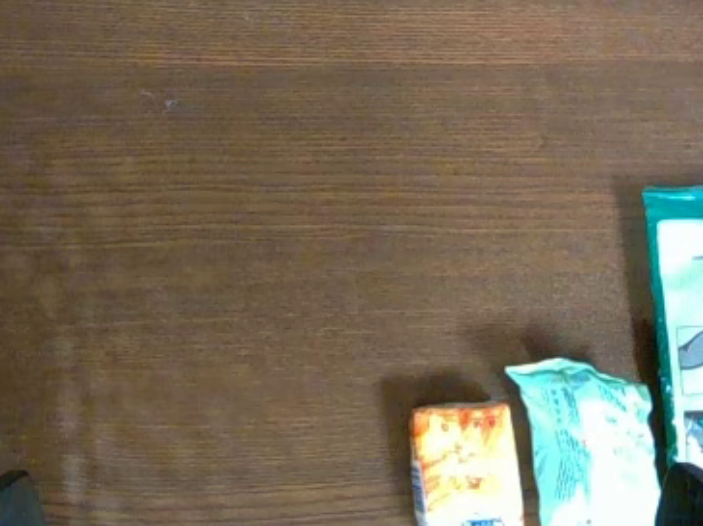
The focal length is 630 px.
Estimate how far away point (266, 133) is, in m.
0.368
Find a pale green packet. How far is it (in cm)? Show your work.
Location: (594, 451)
Edges: (536, 473), (653, 457)
Size in pixels = sqrt((653 - 536)**2 + (473 - 457)**2) = 118 px
Actual size ~ 6.0 cm
Depth = focal length * actual size / size in pixels = 630 * 6.0 / 118 = 32.0 cm
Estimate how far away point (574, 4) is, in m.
0.385
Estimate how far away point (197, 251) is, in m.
0.361
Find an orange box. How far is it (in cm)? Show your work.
Location: (465, 463)
Edges: (412, 480), (516, 472)
Size in pixels = sqrt((516 - 412)**2 + (480 - 472)**2) = 104 px
Actual size ~ 5.6 cm
Depth = focal length * actual size / size in pixels = 630 * 5.6 / 104 = 33.9 cm
